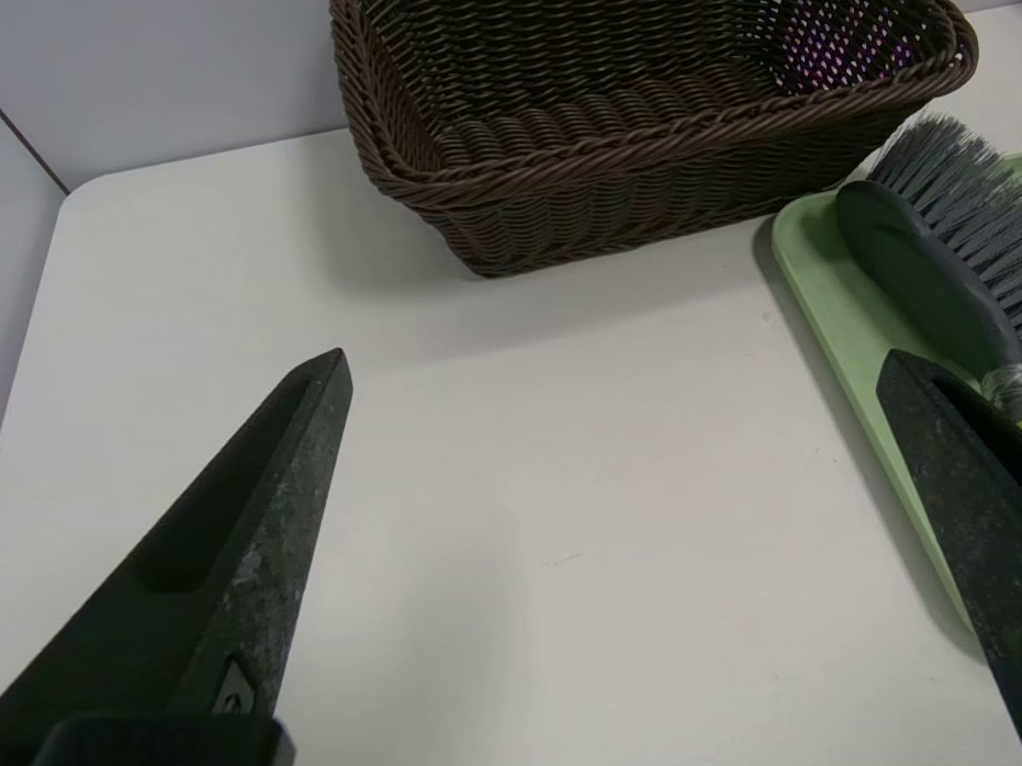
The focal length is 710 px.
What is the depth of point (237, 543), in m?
0.08
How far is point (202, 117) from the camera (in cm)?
46.7
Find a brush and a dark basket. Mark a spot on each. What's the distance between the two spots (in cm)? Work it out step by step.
Brush: pixel (979, 259), depth ~ 32.5 cm
Dark basket: pixel (740, 111), depth ~ 31.4 cm
Offset in the image plane ~ 13.1 cm
Depth offset = 32.5 - 31.4 = 1.1 cm
Straight-line distance = sqrt(offset in the image plane**2 + depth offset**2) = sqrt(13.1**2 + 1.1**2) = 13.1 cm
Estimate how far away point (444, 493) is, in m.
0.33
